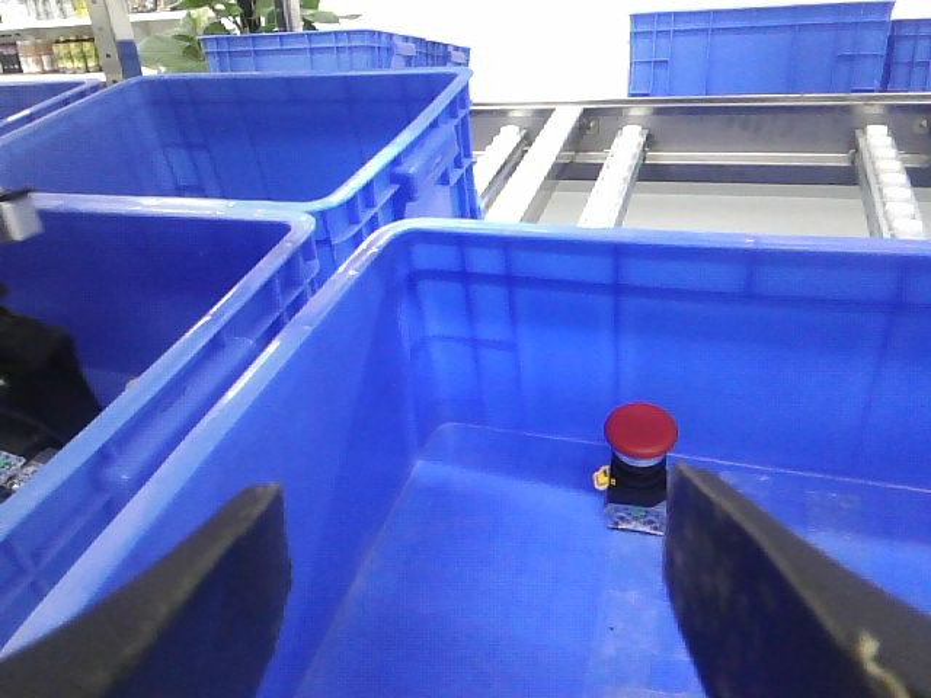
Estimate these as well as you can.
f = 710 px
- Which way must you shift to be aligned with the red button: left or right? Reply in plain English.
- Right!
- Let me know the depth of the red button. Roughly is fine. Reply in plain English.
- It's roughly 15 inches from the lens.
